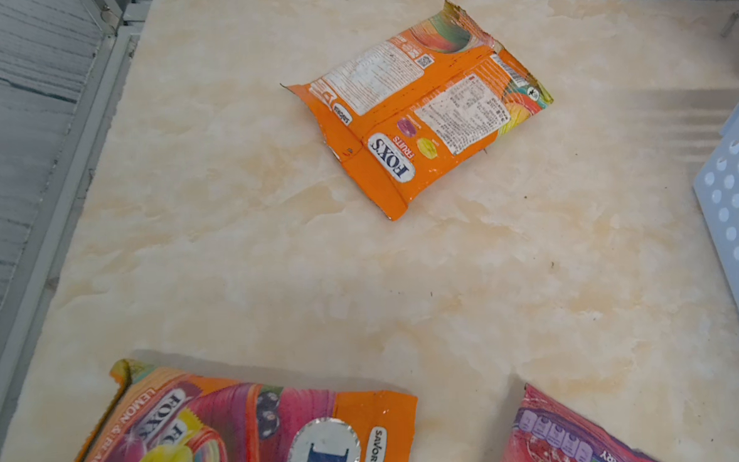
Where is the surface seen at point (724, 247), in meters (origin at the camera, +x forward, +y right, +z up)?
(0.243, 0.241, -0.009)

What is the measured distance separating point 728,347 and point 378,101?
0.933 feet

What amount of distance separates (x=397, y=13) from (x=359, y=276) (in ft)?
0.80

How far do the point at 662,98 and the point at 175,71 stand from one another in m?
0.40

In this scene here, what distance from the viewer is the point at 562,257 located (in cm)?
26.5

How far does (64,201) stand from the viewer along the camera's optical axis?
35.7cm

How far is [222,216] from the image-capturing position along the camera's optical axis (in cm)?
31.0

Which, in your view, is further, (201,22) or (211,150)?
(201,22)

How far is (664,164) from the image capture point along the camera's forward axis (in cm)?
29.2

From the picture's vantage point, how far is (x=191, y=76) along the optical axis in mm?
379

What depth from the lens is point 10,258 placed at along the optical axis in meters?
0.35

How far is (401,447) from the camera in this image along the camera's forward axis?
21.7 centimetres

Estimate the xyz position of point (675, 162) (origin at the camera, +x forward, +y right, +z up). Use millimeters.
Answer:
(291, 237, 51)

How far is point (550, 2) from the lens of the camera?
391 millimetres

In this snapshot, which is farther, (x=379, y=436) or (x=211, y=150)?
(x=211, y=150)

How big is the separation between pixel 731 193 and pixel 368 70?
27.0cm

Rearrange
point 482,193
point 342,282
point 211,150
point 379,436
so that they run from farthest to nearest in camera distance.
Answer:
point 211,150, point 482,193, point 342,282, point 379,436

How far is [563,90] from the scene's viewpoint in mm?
338

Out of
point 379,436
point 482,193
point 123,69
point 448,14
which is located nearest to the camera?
point 379,436

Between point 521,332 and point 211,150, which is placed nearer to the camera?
point 521,332

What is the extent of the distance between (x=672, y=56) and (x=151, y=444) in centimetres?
46.4

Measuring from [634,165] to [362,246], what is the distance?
21.4 cm

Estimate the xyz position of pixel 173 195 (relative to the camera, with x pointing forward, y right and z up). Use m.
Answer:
(0.323, -0.126, 0.020)
